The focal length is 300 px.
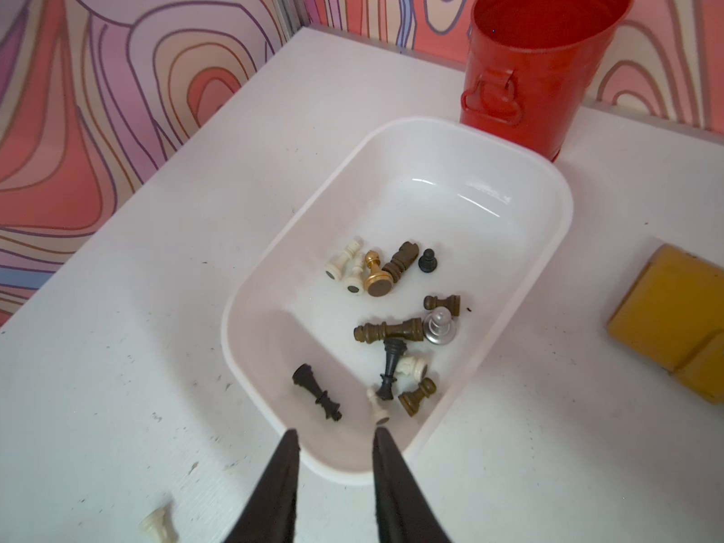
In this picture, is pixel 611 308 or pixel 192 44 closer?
pixel 611 308

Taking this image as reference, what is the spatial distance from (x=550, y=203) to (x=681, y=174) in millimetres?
144

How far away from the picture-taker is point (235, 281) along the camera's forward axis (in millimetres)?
313

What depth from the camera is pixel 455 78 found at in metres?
0.371

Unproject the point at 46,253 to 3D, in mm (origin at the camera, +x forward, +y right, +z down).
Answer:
(402, -457, -25)

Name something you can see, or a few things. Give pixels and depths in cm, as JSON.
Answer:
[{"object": "storage box", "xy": [434, 178], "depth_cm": 30.6}]

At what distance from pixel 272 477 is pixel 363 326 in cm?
18.6

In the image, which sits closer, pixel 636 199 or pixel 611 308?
pixel 611 308

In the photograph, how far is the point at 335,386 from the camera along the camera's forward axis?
250mm

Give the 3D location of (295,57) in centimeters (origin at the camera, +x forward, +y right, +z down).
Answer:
(45.5, -10.4, -30.5)

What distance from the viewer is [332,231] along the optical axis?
0.958 feet

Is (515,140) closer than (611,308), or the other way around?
(611,308)

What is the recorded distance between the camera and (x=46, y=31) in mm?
311

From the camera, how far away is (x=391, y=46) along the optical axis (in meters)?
0.438

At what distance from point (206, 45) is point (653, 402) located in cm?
62.5

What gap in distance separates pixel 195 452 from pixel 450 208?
30.3 cm

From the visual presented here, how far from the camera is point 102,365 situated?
0.979 feet

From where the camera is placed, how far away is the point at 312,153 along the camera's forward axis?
0.367 meters
